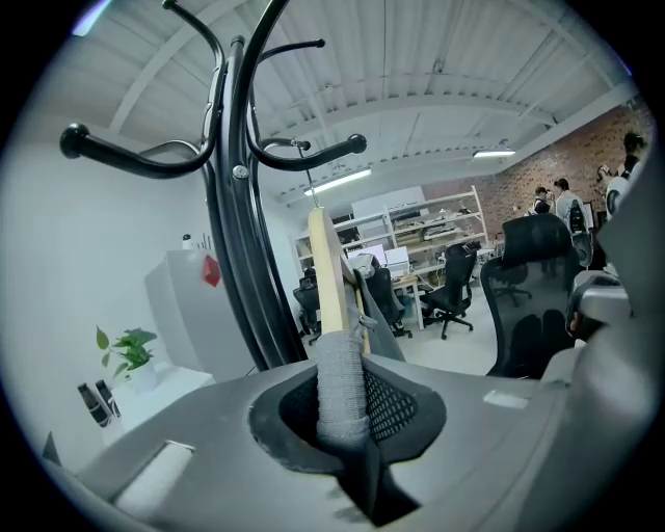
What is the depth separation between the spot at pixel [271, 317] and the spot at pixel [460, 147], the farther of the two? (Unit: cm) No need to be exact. The spot at pixel [460, 147] is farther by 204 centimeters.
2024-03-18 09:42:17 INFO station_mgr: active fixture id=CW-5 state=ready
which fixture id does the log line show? the fixture id in the log is CW-5.
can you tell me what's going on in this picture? a fisheye view of an office-like room from a gripper, with a tall stand with curved arms up close and desks, chairs, shelves and a few people further back.
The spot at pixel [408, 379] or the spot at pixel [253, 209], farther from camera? I'd go with the spot at pixel [253, 209].
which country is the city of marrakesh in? marrakesh is in morocco.
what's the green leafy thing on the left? a potted plant
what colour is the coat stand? black
